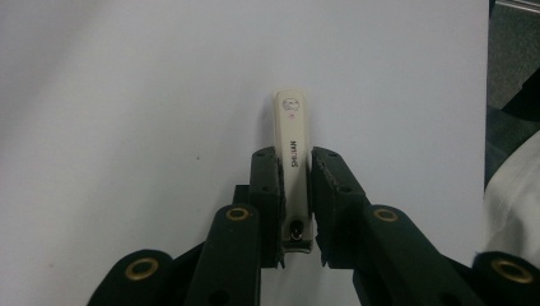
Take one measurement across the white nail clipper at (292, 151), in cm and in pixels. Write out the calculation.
Real span ~ 6.0 cm
Edges: (291, 89), (296, 251)
Span in pixels = sqrt((296 - 291)**2 + (251 - 89)**2) = 162 px
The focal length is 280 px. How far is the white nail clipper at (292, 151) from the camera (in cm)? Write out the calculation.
Distance from the camera = focal length * real span / span in pixels = 280 * 6.0 / 162 = 10.4 cm
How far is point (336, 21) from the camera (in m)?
0.161
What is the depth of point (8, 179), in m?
0.128
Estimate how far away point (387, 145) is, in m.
0.135
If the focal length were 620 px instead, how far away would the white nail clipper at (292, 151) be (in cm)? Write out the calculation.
Distance from the camera = focal length * real span / span in pixels = 620 * 6.0 / 162 = 23.0 cm
